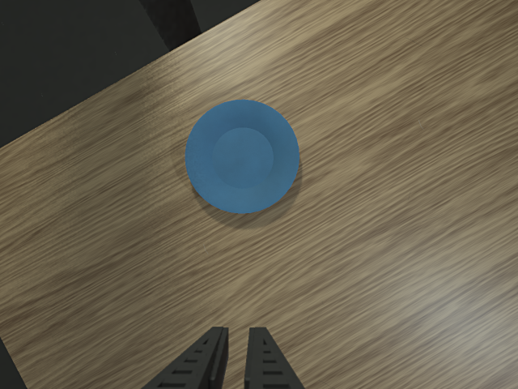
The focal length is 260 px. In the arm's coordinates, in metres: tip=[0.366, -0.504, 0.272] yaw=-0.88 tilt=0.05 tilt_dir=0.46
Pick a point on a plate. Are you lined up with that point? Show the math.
Plate: at (242, 156)
Spot straight below the gripper: (254, 246)
Offset right in the image ≈ -0.014 m
Offset up in the image ≈ 0.114 m
Image right, in the arm's axes = (cos(yaw), sin(yaw)) = (cos(-0.88), sin(-0.88)) = (0.637, -0.771)
Image up, in the arm's axes = (-sin(yaw), cos(yaw)) = (0.771, 0.637)
Move = offset right × image right + offset up × image up = -0.014 × (0.637, -0.771) + 0.114 × (0.771, 0.637) = (0.079, 0.083) m
New position = tip + move = (0.366, -0.504) + (0.079, 0.083) = (0.445, -0.421) m
Length of the move = √(0.079² + 0.083²) = 0.115 m
Lined up (within 0.02 m)? 0.115 ≥ 0.02, so no
